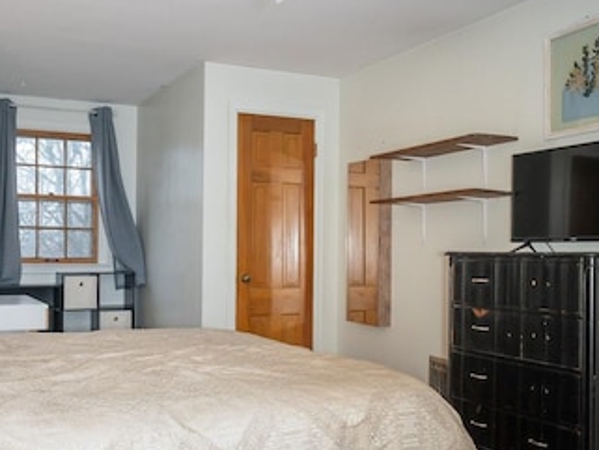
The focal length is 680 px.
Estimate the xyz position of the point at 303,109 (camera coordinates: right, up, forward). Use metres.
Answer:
(0.02, 0.89, 5.34)

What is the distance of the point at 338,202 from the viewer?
540cm

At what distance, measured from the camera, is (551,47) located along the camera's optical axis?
3739 millimetres

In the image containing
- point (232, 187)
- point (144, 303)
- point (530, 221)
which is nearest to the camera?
point (530, 221)

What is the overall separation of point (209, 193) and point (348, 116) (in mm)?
1271

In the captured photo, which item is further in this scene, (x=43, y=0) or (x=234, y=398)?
(x=43, y=0)

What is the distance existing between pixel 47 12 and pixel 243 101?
161cm

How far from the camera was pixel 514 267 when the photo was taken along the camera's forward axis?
323 cm

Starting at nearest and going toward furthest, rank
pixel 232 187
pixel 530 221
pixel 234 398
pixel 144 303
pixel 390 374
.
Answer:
pixel 234 398 < pixel 390 374 < pixel 530 221 < pixel 232 187 < pixel 144 303

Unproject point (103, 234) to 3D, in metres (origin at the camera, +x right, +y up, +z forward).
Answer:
(-1.85, -0.09, 6.25)

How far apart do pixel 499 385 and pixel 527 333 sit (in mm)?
314

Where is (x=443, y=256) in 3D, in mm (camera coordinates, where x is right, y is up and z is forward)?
(892, -204, 4363)

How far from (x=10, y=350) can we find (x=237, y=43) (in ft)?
8.90

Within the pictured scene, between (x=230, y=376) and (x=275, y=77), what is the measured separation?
3.53m

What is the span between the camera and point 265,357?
2.42m

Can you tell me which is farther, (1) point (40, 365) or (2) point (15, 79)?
(2) point (15, 79)

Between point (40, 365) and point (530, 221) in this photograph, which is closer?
point (40, 365)

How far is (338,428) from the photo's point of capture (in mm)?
1774

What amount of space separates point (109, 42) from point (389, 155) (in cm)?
199

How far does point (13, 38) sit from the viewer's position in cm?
434

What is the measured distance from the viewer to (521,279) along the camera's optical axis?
3.19 meters

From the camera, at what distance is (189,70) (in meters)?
5.18

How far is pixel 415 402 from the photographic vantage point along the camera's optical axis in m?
1.95
